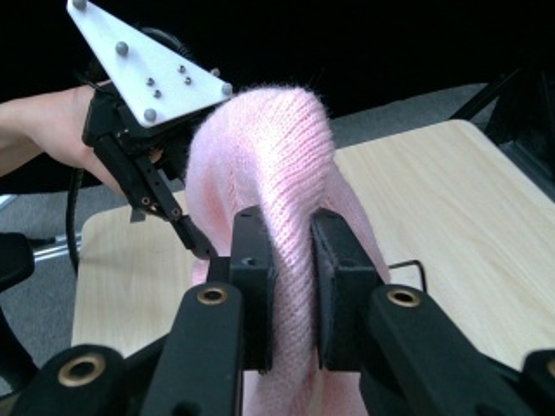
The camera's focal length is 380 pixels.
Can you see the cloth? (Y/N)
Y
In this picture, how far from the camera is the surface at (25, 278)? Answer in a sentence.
The depth of the surface at (25, 278) is 44.3cm.
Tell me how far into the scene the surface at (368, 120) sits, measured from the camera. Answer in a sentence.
The camera's distance to the surface at (368, 120) comes out to 156.8cm.
